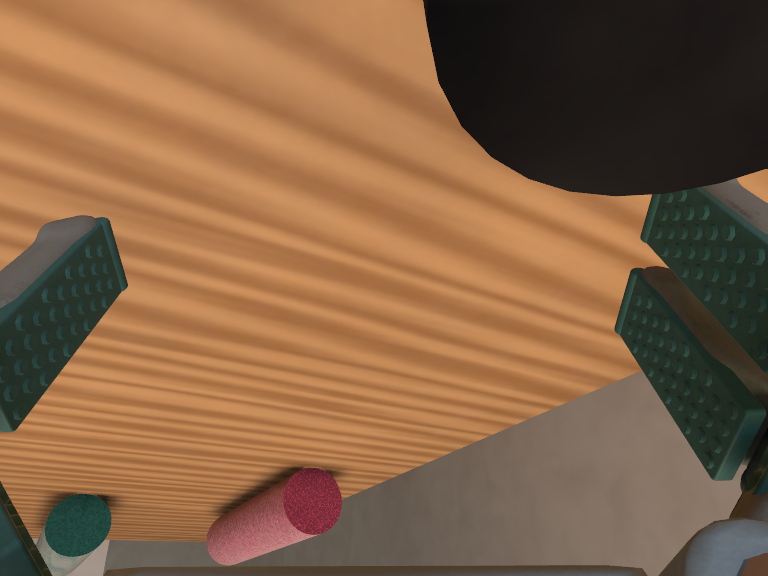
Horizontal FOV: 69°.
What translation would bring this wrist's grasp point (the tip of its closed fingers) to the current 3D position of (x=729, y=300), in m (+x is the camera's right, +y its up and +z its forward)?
(0.062, -0.011, -0.033)

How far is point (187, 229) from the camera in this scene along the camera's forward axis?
16.96 inches

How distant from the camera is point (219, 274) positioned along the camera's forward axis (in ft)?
1.59

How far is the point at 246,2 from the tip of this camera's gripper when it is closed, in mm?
212

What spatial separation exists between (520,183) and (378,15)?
0.550ft

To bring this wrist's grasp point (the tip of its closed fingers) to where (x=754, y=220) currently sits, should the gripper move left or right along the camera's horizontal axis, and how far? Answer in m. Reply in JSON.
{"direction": "right", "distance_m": 0.064}

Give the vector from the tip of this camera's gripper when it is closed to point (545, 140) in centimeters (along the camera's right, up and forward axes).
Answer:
(2.0, 0.9, -6.5)

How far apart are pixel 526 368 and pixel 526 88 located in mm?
675

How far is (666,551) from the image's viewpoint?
222.0cm

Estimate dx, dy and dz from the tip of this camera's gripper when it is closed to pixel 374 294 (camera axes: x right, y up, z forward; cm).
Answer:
(-0.8, -1.5, 39.8)

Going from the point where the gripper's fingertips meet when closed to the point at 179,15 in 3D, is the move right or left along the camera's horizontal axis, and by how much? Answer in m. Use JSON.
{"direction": "left", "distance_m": 0.103}

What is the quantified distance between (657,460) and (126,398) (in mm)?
2272

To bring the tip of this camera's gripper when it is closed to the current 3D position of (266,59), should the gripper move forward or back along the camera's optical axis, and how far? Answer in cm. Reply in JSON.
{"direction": "forward", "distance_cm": 17.7}

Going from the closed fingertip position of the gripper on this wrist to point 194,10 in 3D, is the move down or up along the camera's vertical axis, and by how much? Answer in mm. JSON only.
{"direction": "up", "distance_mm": 132}

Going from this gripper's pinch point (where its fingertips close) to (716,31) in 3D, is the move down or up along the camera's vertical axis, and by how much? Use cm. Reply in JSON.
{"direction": "up", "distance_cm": 1.7}

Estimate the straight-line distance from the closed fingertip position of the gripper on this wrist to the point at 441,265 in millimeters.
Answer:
365

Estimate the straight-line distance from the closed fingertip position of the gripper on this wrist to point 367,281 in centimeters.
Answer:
37.8

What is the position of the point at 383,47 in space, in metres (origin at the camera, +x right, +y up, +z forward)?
(0.000, 0.131, 0.304)

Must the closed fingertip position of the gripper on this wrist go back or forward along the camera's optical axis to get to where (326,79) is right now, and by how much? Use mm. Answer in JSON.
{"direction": "forward", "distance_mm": 190}

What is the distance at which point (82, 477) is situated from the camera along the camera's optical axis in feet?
3.44
